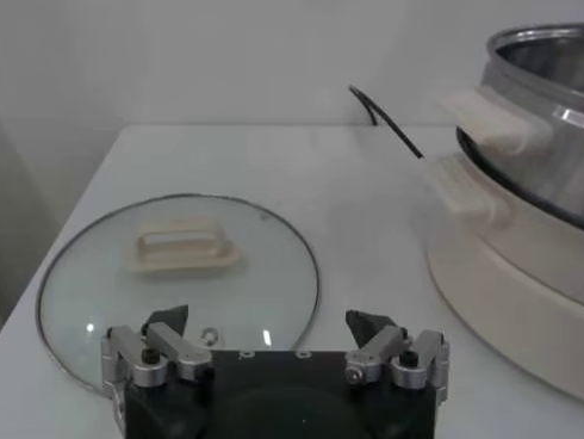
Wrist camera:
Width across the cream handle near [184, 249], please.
4.5 centimeters

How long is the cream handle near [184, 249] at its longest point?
9.5 centimeters

